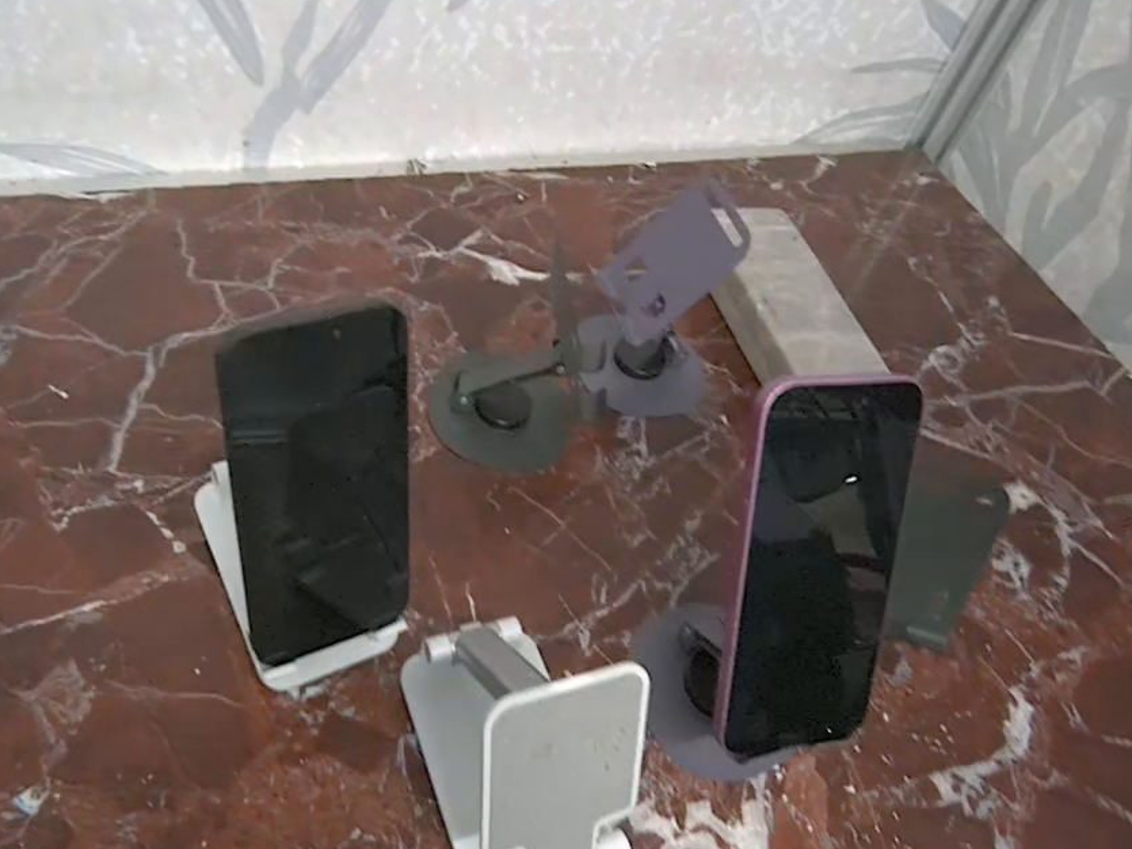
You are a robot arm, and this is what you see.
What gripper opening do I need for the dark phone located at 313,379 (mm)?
70
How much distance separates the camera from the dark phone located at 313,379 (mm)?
327
